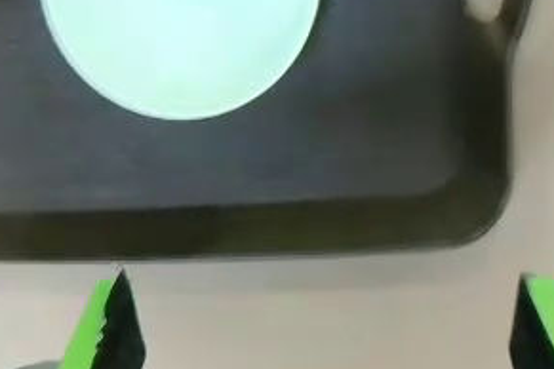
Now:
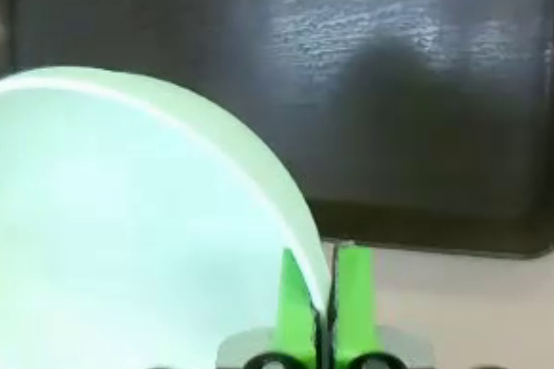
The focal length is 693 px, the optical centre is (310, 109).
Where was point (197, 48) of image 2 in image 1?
[34, 54]
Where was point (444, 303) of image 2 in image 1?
[372, 295]
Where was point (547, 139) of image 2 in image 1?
[462, 98]
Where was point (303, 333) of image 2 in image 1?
on the gripper
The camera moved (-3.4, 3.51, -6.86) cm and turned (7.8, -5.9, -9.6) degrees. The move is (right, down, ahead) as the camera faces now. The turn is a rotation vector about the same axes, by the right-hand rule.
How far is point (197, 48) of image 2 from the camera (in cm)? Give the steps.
Match in image 1: (34, 54)
Lens distortion: too large to triangulate
Depth by eye ≈ 41.7 cm
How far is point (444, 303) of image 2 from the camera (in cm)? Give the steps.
Match in image 1: (372, 295)
Lens distortion: too large to triangulate
Depth by eye ≈ 40.3 cm
